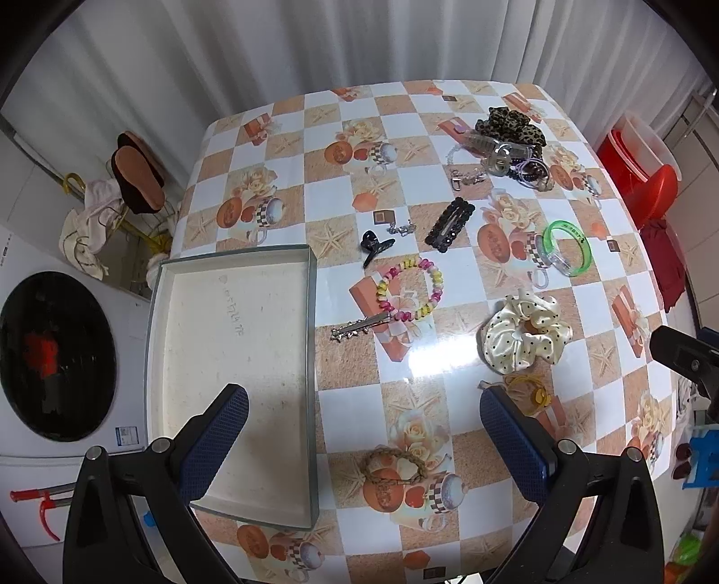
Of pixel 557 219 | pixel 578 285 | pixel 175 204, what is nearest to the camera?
pixel 578 285

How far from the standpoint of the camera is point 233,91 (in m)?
0.49

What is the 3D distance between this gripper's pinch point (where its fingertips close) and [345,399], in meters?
0.15

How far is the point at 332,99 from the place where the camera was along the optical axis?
16.08 inches

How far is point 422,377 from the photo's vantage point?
0.27 meters

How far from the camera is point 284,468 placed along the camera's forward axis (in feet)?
0.82

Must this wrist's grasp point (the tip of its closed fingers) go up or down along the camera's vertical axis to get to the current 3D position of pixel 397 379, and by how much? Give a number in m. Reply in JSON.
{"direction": "down", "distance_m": 0.038}

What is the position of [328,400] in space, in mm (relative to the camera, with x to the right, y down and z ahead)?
(-35, 96, 272)

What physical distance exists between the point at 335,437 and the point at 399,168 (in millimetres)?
343

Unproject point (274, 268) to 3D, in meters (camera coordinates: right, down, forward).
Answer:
(-0.104, -0.045, 0.313)

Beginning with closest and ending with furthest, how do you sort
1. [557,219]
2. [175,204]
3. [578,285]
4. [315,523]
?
[315,523]
[578,285]
[557,219]
[175,204]

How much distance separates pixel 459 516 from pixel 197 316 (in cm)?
38.5

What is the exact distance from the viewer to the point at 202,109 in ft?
1.74

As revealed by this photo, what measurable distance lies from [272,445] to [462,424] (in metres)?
0.20

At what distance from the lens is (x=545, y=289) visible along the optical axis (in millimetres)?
282

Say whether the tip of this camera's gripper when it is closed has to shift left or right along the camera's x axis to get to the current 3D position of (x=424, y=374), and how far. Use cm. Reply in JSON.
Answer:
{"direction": "right", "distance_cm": 6.3}

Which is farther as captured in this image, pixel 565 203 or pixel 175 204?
pixel 175 204

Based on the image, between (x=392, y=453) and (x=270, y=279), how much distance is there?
23.2cm

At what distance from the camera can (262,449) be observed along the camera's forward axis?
256mm

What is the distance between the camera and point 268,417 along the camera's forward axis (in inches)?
10.43

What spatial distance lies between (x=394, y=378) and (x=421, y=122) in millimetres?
389

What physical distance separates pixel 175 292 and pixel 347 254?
23.8 cm

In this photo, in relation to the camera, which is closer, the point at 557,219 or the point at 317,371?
the point at 317,371

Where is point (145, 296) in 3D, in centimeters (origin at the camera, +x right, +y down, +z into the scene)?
(-97.1, -4.6, 96.5)

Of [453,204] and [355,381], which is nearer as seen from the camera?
[355,381]

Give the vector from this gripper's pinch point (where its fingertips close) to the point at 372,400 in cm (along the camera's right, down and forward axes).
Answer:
(1.0, 6.0, 13.8)

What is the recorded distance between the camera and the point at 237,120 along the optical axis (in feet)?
1.38
